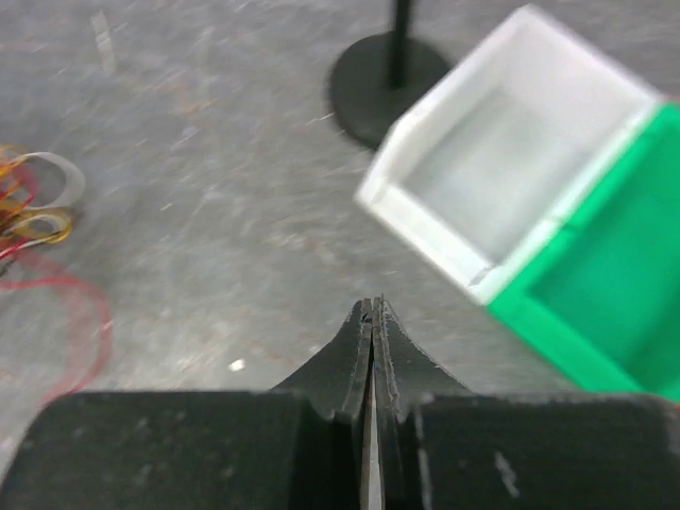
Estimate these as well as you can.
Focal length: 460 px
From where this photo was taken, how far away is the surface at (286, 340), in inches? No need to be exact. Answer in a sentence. From the viewpoint of this photo, the surface at (286, 340) is 13in away.
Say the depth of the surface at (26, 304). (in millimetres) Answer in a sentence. Along the camera's viewing axis, the surface at (26, 304) is 348mm out.
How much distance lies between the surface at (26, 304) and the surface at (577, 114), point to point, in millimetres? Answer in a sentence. The real-world distance between the surface at (26, 304) and the surface at (577, 114) is approximately 437mm.
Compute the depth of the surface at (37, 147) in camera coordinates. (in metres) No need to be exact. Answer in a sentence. The camera is separated from the surface at (37, 147) by 0.39m.
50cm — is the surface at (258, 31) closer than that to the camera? Yep.
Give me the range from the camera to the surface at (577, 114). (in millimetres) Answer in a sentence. Along the camera's viewing axis, the surface at (577, 114) is 344mm out.
